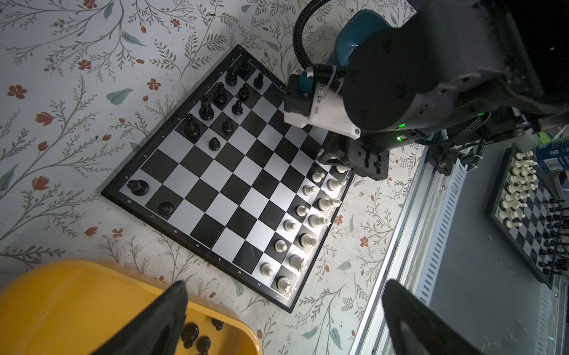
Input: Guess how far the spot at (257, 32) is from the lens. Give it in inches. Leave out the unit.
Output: 14.3
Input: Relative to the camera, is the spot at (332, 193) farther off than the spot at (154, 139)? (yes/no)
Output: Yes
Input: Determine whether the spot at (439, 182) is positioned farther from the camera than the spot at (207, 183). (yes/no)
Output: Yes
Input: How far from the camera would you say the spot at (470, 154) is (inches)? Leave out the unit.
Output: 19.1
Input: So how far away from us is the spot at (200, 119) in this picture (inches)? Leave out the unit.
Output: 11.3
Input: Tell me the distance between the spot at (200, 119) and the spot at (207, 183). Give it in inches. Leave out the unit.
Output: 3.5
